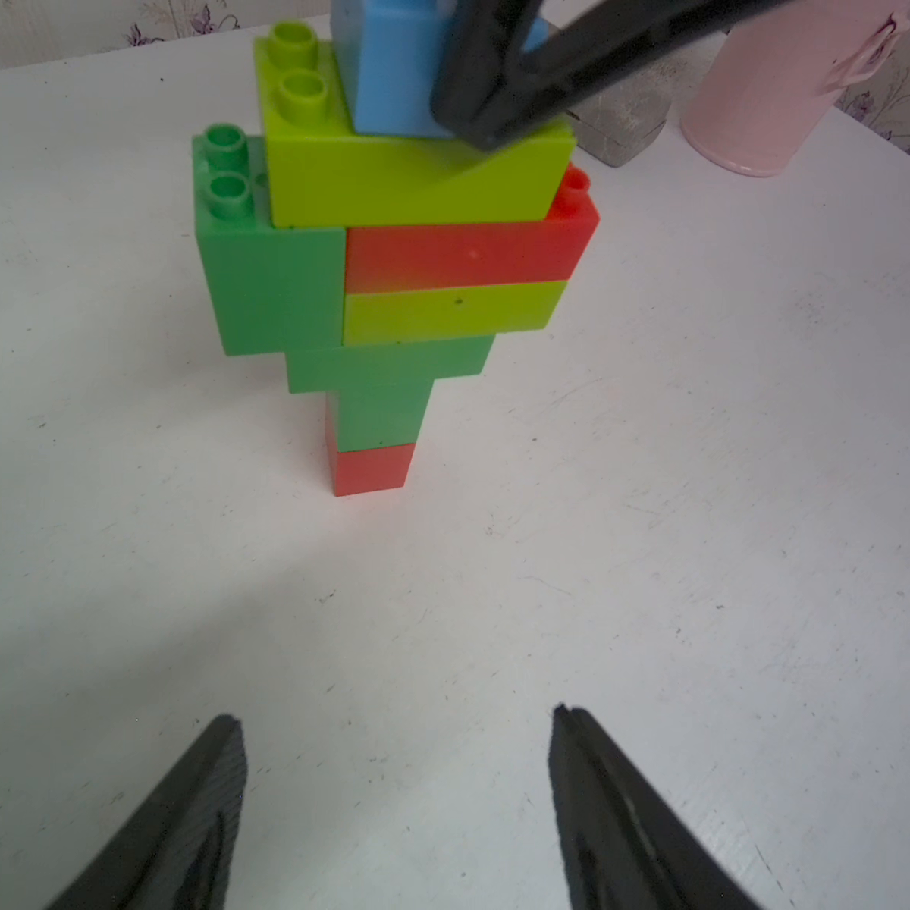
Counting only the direction the gripper points, the light blue brick located at (396,70) is ahead of the jaw tips by 3 centimeters.
